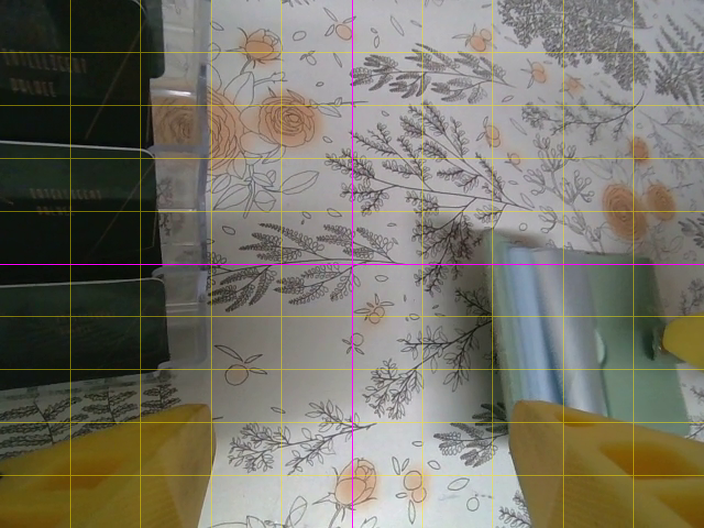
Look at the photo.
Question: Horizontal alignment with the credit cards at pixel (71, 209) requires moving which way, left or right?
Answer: Left, as far as I can tell.

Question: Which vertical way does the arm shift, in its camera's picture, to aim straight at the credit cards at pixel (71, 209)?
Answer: Go up.

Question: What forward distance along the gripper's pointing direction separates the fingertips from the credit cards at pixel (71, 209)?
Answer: It's 33 millimetres.

